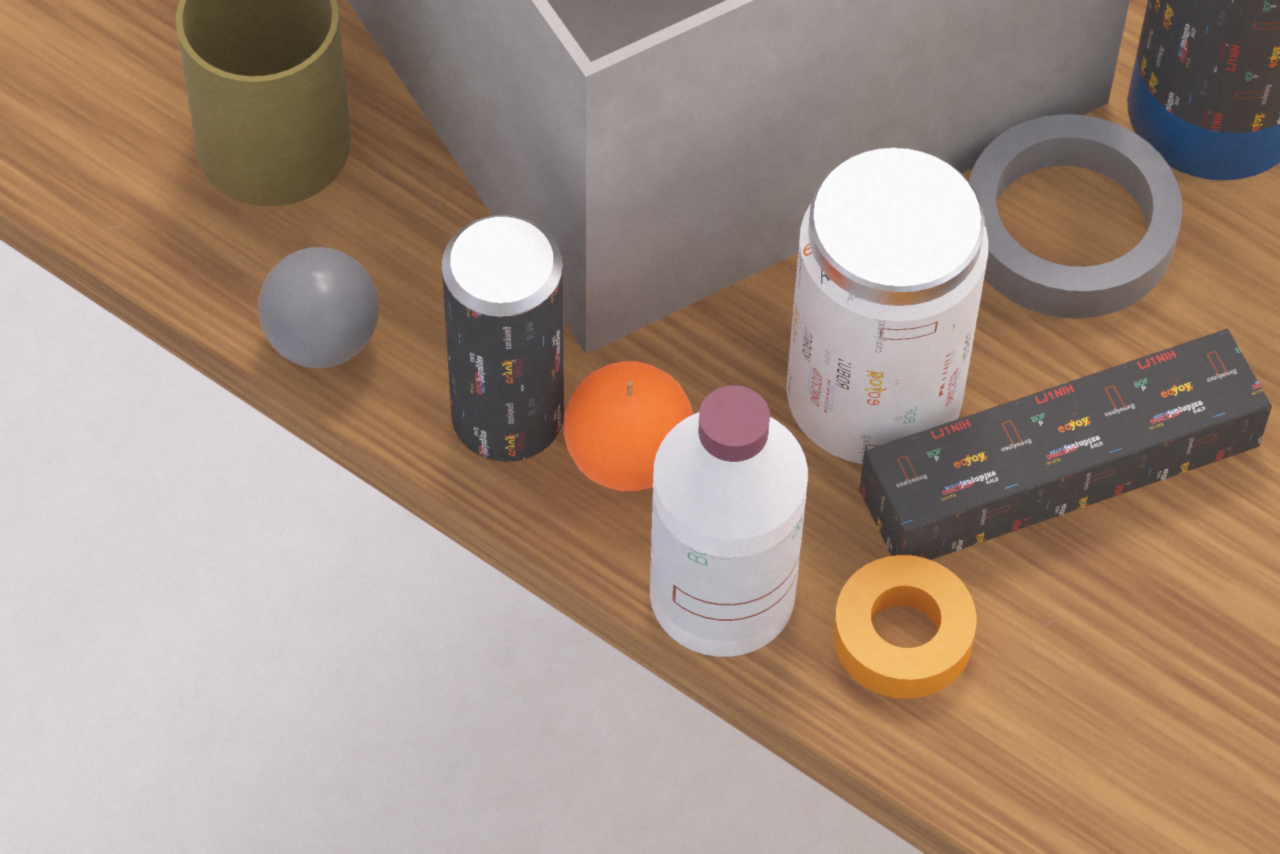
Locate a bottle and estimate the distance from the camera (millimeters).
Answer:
(727,525), 1522 millimeters

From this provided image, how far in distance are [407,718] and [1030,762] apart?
41.99 inches

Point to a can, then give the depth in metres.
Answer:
[504, 337], 1.572 metres

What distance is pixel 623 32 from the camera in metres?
1.797

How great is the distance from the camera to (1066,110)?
176.4cm

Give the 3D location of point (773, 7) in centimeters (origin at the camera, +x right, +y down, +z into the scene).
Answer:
(5.8, -18.2, 154.8)

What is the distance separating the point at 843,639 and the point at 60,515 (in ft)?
3.952

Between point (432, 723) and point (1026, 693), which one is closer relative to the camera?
point (1026, 693)

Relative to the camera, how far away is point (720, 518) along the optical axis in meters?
1.521

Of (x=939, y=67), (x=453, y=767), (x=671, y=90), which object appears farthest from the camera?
(x=453, y=767)

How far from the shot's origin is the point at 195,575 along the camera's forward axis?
2.659 meters

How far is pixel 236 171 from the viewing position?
67.79 inches

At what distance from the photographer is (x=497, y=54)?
1.614 metres

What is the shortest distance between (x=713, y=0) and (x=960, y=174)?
276 mm

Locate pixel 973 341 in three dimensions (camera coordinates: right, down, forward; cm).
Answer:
(16.0, -4.1, 170.7)

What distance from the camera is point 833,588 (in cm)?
163.6

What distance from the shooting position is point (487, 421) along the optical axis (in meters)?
1.635

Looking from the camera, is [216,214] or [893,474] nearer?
[893,474]

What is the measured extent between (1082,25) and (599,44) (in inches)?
9.75
